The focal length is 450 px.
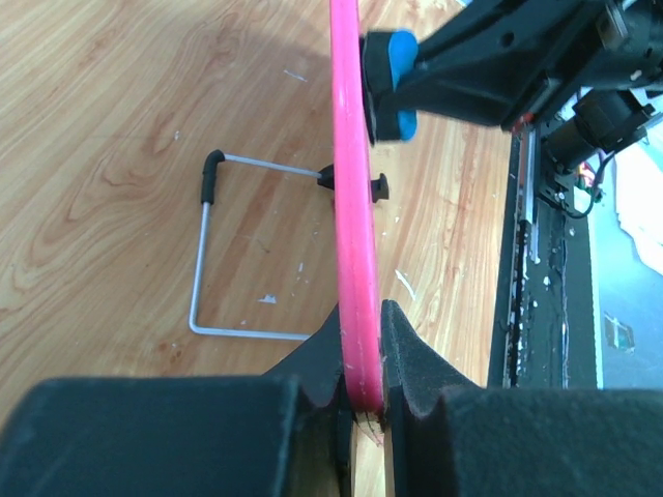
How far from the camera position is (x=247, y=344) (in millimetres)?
339

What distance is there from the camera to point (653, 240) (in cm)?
67.2

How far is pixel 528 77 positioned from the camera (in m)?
0.23

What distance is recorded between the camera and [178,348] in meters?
0.32

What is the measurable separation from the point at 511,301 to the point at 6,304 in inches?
17.43

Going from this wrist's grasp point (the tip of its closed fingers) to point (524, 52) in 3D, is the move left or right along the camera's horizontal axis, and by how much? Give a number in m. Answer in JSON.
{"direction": "right", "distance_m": 0.085}

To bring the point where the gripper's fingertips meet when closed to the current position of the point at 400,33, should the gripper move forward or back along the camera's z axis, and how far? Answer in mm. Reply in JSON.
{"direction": "forward", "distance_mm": 90}

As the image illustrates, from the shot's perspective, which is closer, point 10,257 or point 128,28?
point 10,257

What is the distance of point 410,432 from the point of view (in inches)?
1.75

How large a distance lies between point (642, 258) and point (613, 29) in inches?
22.64

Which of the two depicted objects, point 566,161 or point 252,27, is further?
point 566,161

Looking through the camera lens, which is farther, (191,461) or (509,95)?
(509,95)

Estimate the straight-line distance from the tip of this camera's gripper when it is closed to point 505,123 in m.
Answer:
0.18

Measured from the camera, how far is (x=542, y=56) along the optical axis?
220mm

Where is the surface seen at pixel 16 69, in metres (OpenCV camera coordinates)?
(-0.232, -0.132, 0.354)

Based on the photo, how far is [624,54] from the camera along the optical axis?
21.9cm

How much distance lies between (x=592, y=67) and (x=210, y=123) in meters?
0.31

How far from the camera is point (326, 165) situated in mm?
445

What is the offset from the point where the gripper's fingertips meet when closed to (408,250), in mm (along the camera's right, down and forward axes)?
(64, -18, 296)

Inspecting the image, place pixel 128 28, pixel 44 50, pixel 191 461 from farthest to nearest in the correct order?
pixel 128 28
pixel 44 50
pixel 191 461

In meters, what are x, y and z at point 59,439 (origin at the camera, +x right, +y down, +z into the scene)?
(-0.019, 0.013, 0.033)

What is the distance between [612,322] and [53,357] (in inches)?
23.13

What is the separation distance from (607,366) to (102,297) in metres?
0.53

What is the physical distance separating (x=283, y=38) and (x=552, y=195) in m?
0.40

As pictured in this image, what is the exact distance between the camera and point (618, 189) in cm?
68.9

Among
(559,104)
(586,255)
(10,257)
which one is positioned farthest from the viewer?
(586,255)

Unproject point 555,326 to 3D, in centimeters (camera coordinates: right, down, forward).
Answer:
(26.0, 9.1, 49.2)
